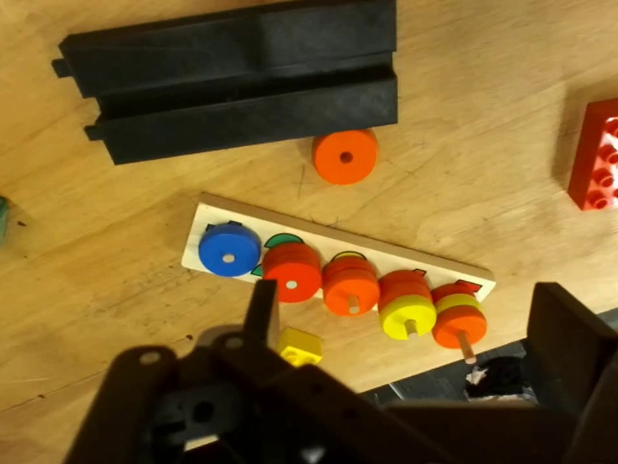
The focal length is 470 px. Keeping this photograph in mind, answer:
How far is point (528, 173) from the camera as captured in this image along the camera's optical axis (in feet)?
0.946

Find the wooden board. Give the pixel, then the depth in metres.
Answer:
[324,240], 0.300 metres

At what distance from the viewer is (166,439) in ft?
0.359

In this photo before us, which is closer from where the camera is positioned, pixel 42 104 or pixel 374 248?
pixel 42 104

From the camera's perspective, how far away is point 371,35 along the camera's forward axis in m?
0.216

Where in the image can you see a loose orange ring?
(330, 167)

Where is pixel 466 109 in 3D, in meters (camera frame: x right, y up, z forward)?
(0.087, 0.067, 0.258)

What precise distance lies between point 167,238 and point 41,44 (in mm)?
126

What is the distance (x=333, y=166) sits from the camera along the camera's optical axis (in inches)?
10.43

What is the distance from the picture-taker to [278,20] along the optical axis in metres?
0.209

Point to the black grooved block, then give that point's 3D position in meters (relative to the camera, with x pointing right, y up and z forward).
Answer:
[238,71], at (-0.033, 0.075, 0.223)

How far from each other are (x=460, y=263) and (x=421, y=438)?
0.274 meters

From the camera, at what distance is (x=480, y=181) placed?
0.290 metres

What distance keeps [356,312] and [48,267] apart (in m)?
0.203

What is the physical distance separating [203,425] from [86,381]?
332mm

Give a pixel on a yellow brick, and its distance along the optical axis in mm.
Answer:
[300,347], 357 mm

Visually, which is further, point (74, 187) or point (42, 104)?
point (74, 187)

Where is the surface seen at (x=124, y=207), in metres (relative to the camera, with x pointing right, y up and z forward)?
(-0.111, 0.014, 0.286)

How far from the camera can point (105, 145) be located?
245 mm

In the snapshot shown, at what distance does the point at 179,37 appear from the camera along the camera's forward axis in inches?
8.35

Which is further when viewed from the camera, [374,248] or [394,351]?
[394,351]
